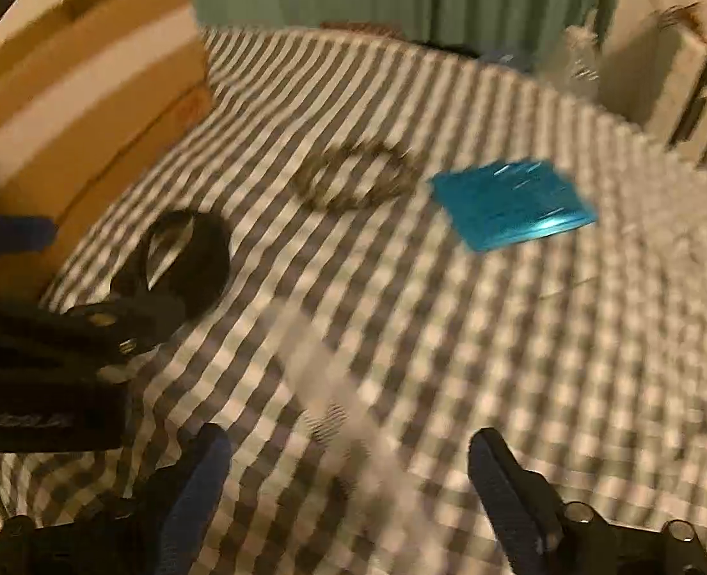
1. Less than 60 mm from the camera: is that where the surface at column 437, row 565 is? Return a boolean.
False
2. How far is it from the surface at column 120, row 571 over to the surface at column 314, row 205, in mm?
Approx. 216 mm.
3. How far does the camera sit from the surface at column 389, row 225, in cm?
Approx. 23 cm.
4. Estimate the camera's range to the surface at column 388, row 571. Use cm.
Approx. 13 cm.
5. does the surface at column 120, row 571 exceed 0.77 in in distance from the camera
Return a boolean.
True
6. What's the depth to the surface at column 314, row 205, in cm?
Approx. 24 cm.
